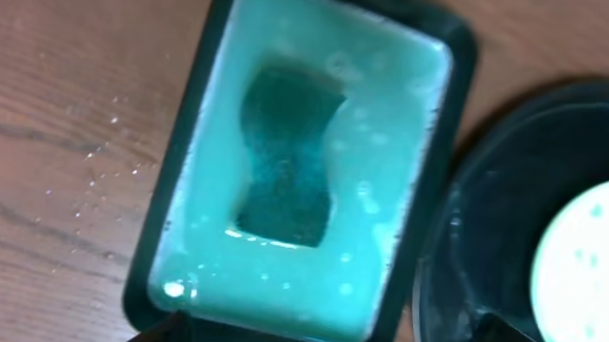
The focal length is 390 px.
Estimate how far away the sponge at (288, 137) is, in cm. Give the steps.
True span ≈ 12.8 cm
Edge pixels: (275, 240), (297, 69)
Apparent span = √((297 − 275)² + (240 − 69)²) = 172 px
Depth = focal length × true span ÷ apparent span = 390 × 12.8 ÷ 172 = 29.0 cm
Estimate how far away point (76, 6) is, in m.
0.259
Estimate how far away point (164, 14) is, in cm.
27.1
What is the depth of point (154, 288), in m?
0.273
